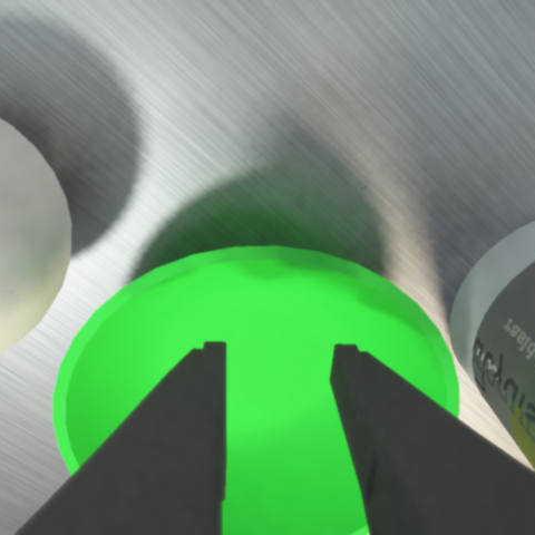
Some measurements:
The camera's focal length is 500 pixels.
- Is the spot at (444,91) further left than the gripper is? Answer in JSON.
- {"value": false}
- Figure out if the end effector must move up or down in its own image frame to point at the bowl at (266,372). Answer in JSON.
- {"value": "down"}
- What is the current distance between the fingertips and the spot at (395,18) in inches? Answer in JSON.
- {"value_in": 3.2}
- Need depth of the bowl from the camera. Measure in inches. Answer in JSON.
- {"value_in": 5.8}
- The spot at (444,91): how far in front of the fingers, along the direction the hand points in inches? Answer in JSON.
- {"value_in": 1.5}
